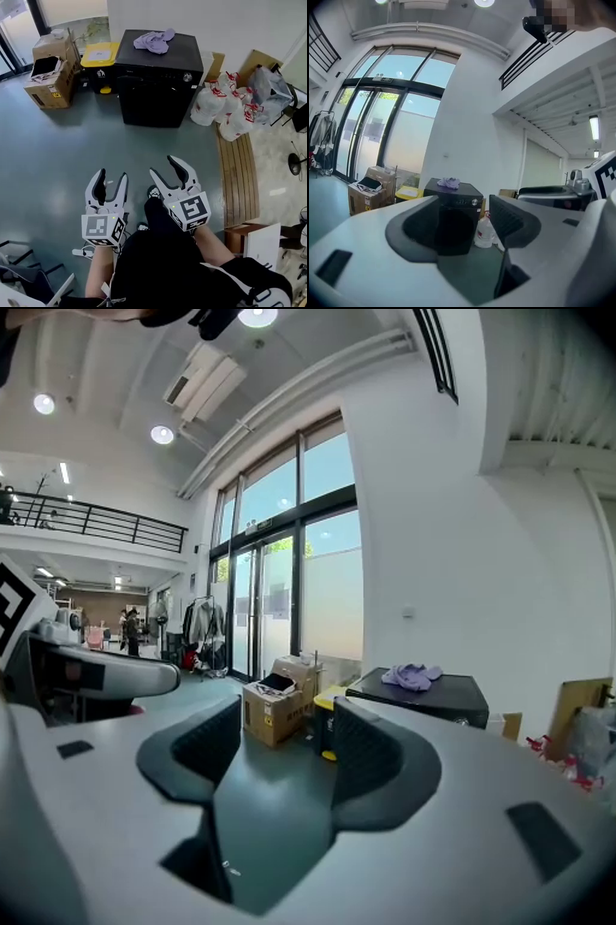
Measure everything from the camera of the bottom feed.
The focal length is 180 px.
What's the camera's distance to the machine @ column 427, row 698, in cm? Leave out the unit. 64.3
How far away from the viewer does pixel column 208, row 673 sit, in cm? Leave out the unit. 288.9
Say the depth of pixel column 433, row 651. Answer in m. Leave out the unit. 1.252
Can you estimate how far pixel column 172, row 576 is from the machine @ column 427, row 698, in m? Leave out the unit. 6.100
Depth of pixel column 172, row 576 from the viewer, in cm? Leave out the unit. 446.3
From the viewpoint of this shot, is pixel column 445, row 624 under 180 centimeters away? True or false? True
